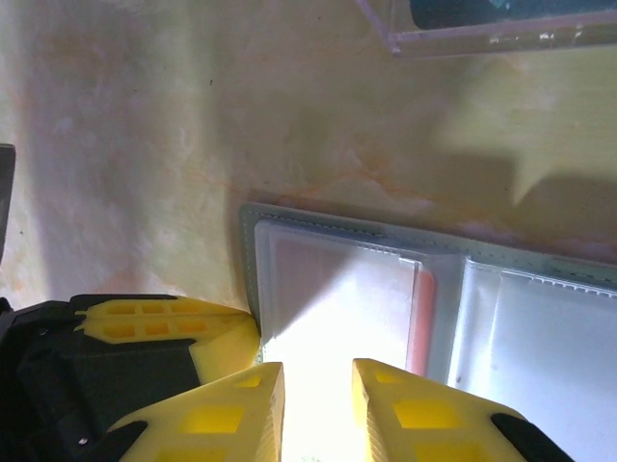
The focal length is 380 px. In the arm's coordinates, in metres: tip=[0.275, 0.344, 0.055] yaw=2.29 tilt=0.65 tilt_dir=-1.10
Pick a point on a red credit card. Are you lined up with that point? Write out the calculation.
Red credit card: pixel (421, 320)
Going straight down, the gripper lands at: (383, 319)
Gap right in the image ≈ 0.013 m
Gap up in the image ≈ 0.004 m
Image right, in the arm's axes = (cos(yaw), sin(yaw)) = (cos(2.29), sin(2.29)) = (-0.659, 0.752)
Image up, in the arm's axes = (-sin(yaw), cos(yaw)) = (-0.752, -0.659)
Move = gap right * image right + gap up * image up = 0.013 * (-0.659, 0.752) + 0.004 * (-0.752, -0.659) = (-0.012, 0.007) m
Goal = tip + move = (0.275, 0.344) + (-0.012, 0.007) = (0.263, 0.351) m
Length of the move = sqrt((-0.012)^2 + 0.007^2) = 0.014 m
Lined up (within 0.02 m)? 0.014 < 0.02, so yes
